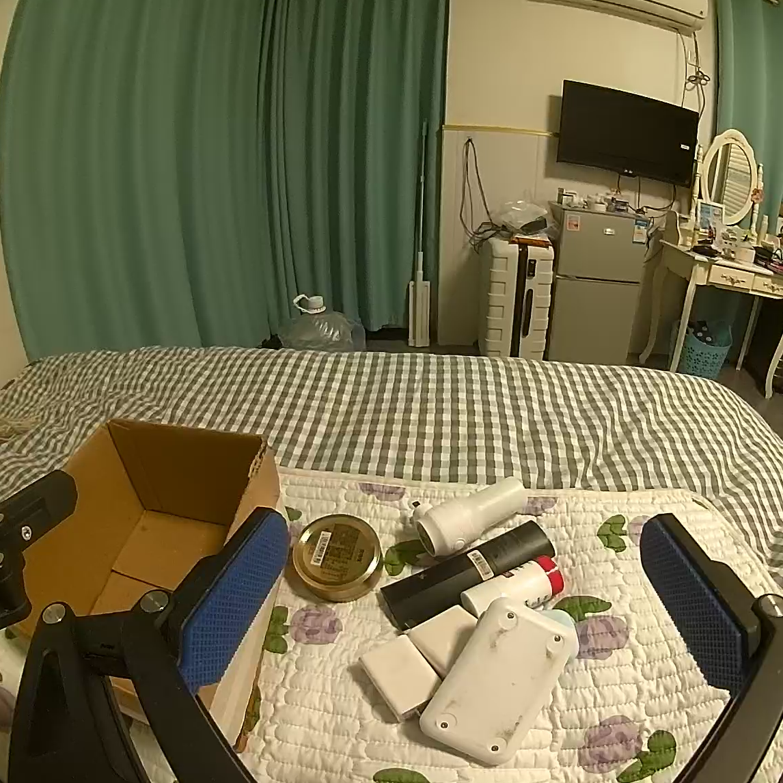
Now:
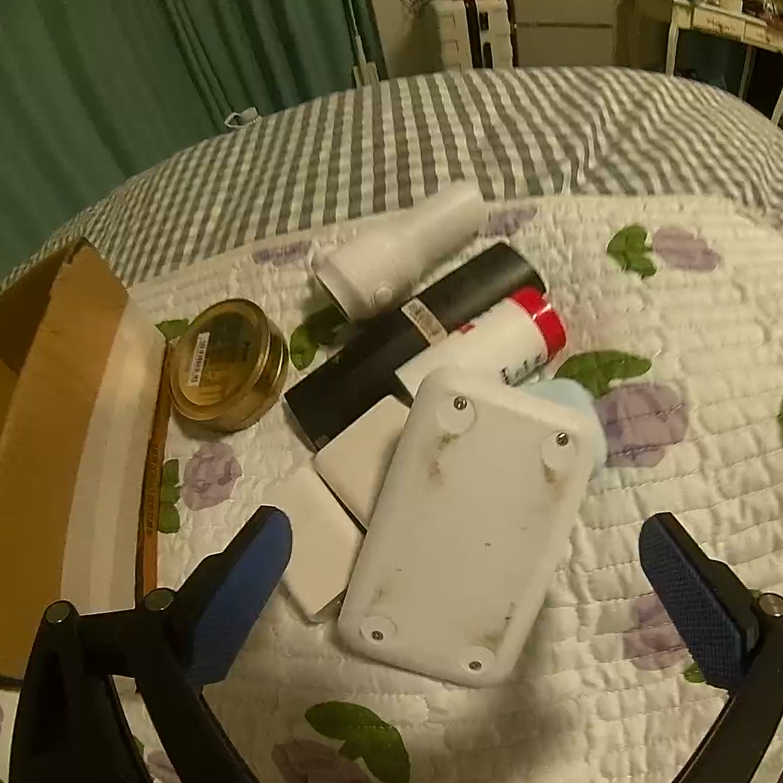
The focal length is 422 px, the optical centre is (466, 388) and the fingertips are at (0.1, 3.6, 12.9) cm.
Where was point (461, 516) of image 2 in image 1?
[502, 669]
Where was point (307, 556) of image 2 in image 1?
[402, 683]
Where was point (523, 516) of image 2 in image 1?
[533, 672]
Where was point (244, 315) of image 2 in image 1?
[360, 531]
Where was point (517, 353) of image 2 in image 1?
[535, 593]
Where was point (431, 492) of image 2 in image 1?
[490, 656]
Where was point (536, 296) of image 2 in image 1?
[549, 560]
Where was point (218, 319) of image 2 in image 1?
[339, 527]
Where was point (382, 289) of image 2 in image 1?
[459, 541]
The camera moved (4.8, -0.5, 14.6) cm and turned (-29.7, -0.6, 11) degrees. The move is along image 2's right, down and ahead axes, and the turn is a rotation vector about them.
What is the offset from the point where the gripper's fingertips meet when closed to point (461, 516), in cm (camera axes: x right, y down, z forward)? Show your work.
In image 1: (502, 669)
Lens distortion: too large to triangulate
Depth ≈ 13.5 cm
Right of the camera = (x - centre x) × depth / focal length = (461 - 466) × 13.5 / 422 = -0.2 cm
Down from the camera = (y - centre y) × depth / focal length = (516 - 388) × 13.5 / 422 = 4.1 cm
Offset = (right, down, depth) - fingertips = (-0.2, 4.1, 13.5) - (0.1, 3.6, 12.9) = (-0.3, 0.5, 0.6) cm
Between the fingers? yes
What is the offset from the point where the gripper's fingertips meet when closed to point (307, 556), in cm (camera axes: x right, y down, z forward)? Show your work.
In image 1: (402, 683)
Lens distortion: too large to triangulate
Depth ≈ 15.1 cm
Right of the camera ≈ -6.4 cm
Down from the camera ≈ 6.7 cm
Offset = (right, down, depth) - fingertips = (-6.4, 6.7, 15.1) - (0.1, 3.6, 12.9) = (-6.5, 3.1, 2.2) cm
Between the fingers? no
